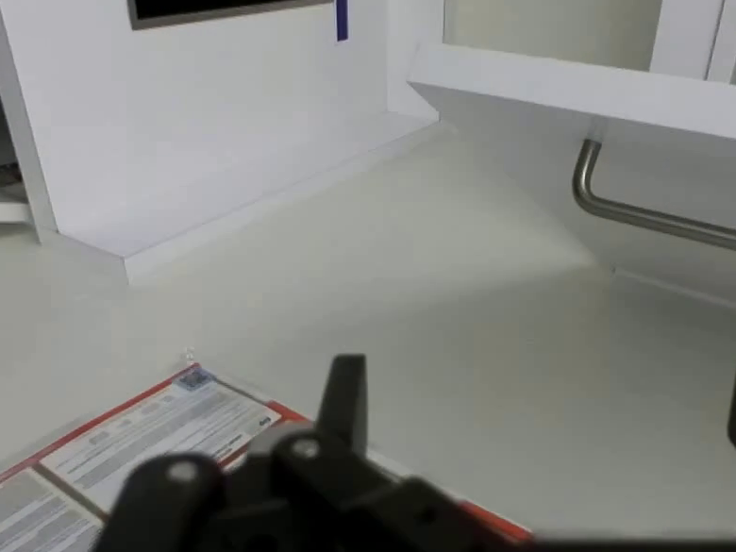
The range from the camera to point <261, 498> is 0.113 metres.
Of the pair point <86, 256> and point <724, 494>, the one farther out is point <86, 256>.
Measured from the camera, point <235, 387> is 0.540 metres away.
Measured from the camera, point <394, 242> is 0.764 metres away.
The camera sees point <562, 371> at a depth of 0.554 metres.
